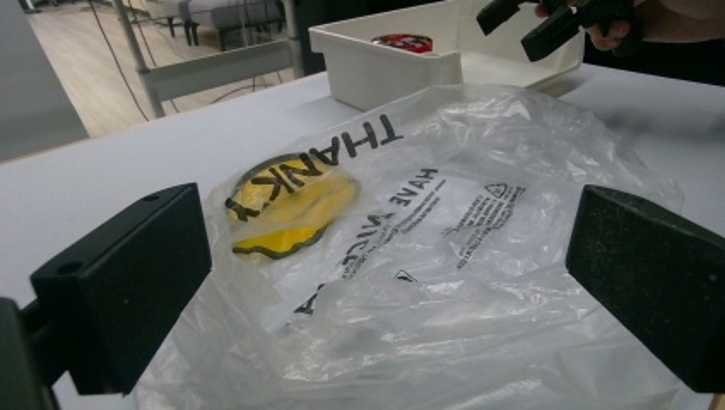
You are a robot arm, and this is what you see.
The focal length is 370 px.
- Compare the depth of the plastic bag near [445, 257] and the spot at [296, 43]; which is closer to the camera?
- The plastic bag near [445, 257], by the look of it.
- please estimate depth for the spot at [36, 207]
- Estimated at 29.4 cm.
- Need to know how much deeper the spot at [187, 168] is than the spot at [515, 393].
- Just about 17.9 cm.
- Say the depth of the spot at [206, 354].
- Its depth is about 17.0 cm.
